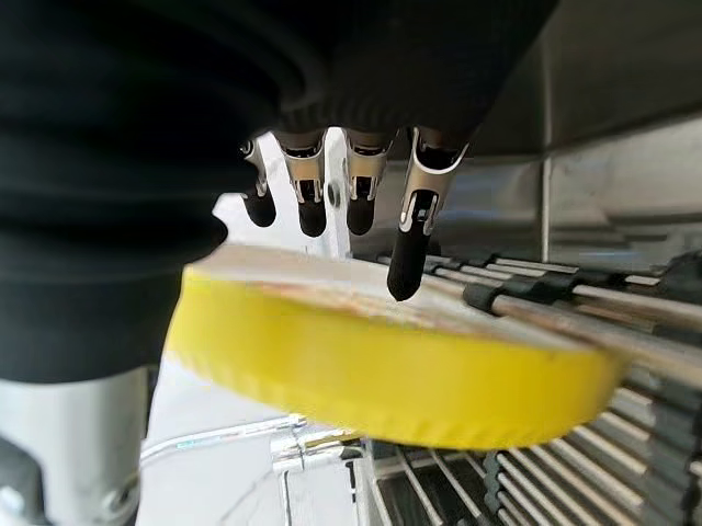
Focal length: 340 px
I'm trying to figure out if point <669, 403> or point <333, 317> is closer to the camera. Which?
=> point <333, 317>
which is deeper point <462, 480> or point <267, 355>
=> point <462, 480>
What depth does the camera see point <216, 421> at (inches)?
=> 20.3
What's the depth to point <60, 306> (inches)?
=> 1.9
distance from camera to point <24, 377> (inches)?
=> 2.0
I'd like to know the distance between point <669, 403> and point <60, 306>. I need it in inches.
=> 7.3
